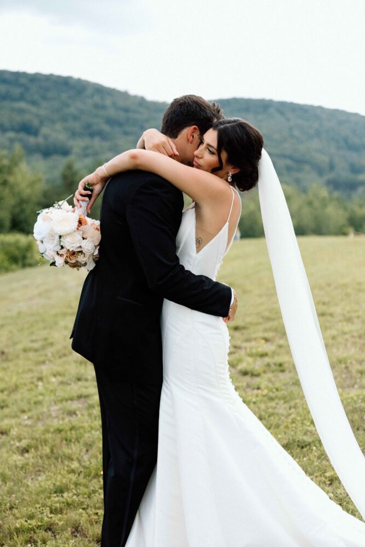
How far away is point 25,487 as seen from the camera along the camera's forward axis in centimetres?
451

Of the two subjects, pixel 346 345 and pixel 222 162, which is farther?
pixel 346 345

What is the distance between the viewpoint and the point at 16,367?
27.8 feet

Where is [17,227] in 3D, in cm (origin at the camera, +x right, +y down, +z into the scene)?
(-1498, -414, 4946)

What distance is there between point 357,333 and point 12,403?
521cm

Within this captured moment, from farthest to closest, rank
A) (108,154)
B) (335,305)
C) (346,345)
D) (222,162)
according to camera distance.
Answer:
(108,154) > (335,305) > (346,345) > (222,162)

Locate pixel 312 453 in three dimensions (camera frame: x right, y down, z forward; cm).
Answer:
(111, 154, 467)

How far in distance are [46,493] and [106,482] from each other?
4.72ft

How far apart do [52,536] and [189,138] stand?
2879 mm

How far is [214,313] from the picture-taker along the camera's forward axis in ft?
9.35

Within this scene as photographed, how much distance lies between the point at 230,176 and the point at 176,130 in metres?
0.40

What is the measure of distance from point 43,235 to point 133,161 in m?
0.60

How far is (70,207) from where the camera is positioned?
2.91m

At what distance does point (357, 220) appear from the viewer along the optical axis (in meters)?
74.2

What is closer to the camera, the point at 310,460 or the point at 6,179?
the point at 310,460

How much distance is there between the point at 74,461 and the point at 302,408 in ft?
7.84

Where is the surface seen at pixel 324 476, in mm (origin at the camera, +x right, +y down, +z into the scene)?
(1133, 1620, 4348)

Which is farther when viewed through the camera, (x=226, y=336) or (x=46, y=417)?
(x=46, y=417)

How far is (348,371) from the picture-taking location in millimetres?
6831

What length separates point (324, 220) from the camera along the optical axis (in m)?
71.0

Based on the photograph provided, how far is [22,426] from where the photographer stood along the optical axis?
595 centimetres

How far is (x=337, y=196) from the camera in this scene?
7983 cm

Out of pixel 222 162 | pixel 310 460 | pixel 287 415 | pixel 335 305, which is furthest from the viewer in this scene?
pixel 335 305
